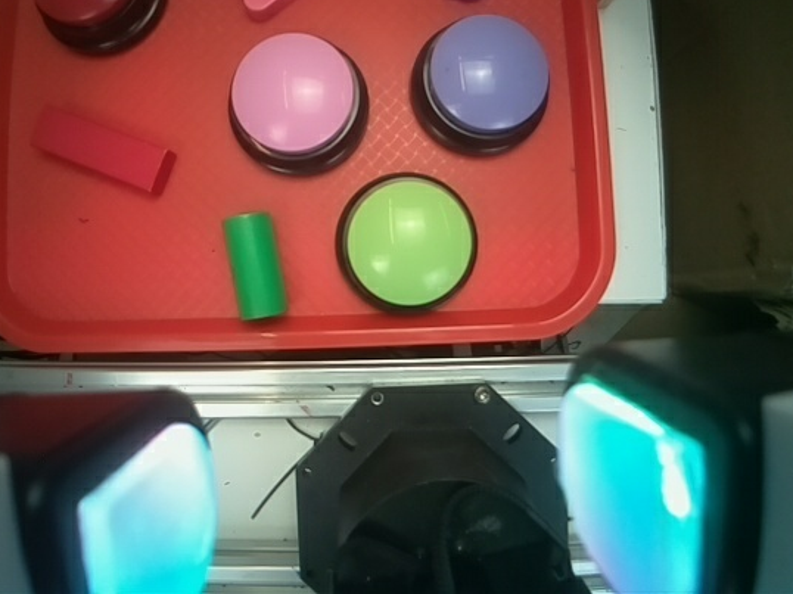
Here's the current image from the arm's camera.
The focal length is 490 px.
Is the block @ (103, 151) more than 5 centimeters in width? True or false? False.
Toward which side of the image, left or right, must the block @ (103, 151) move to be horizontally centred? Right.
